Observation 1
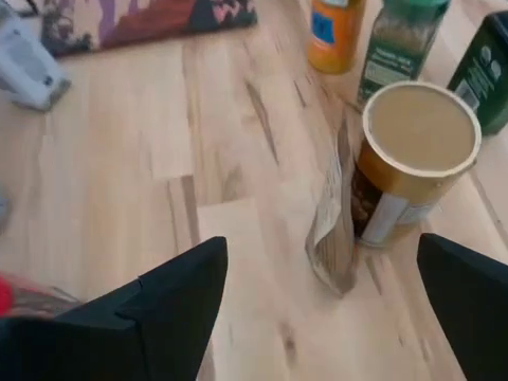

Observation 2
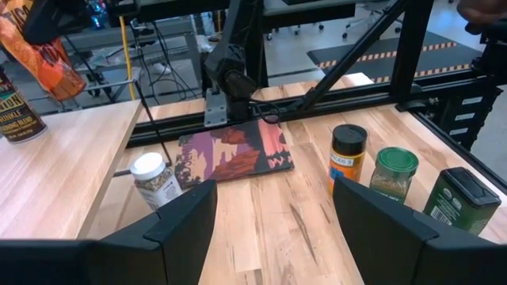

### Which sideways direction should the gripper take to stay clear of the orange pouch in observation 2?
Right

